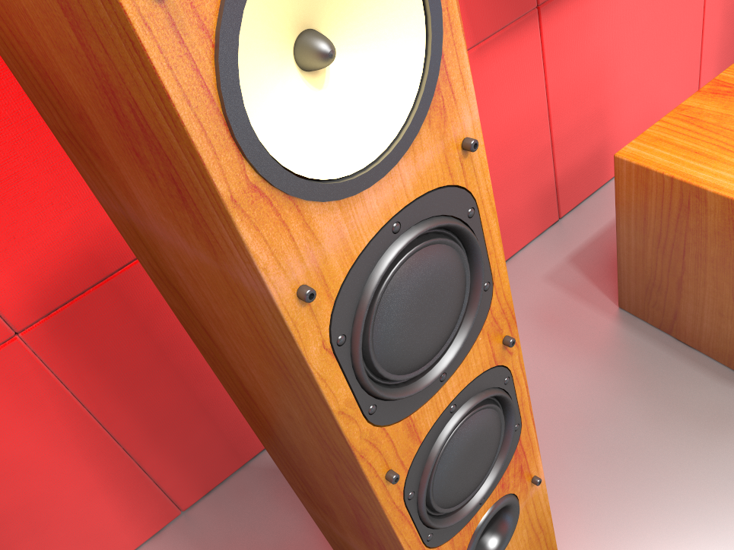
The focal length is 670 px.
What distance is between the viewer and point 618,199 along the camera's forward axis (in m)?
1.12

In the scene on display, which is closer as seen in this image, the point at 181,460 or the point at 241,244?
the point at 241,244

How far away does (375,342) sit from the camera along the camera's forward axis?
0.47 meters

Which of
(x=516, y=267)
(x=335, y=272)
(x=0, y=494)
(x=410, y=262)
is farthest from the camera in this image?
(x=516, y=267)

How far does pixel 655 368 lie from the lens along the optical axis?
46.7 inches

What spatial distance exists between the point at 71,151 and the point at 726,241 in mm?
892

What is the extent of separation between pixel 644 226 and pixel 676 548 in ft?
1.63

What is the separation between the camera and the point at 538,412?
1.19 m

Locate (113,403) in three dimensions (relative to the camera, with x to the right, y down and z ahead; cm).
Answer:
(-39, 20, 104)

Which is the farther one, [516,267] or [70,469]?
[516,267]

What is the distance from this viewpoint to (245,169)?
1.15ft

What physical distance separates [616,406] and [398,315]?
82cm

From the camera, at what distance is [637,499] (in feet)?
3.38

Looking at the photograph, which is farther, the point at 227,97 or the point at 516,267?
the point at 516,267

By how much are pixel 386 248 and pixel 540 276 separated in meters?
1.03

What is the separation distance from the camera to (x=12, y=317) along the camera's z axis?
0.89 m

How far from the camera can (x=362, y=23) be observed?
0.40 metres

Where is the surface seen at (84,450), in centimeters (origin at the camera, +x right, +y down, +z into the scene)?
(-44, 27, 105)

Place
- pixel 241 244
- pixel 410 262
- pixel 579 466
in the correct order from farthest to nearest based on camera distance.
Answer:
pixel 579 466
pixel 410 262
pixel 241 244

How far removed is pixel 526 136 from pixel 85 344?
2.92ft

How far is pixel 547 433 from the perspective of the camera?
1.15 meters

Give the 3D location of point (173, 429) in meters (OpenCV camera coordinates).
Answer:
(-0.32, 0.26, 1.13)

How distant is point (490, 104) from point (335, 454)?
34.1 inches
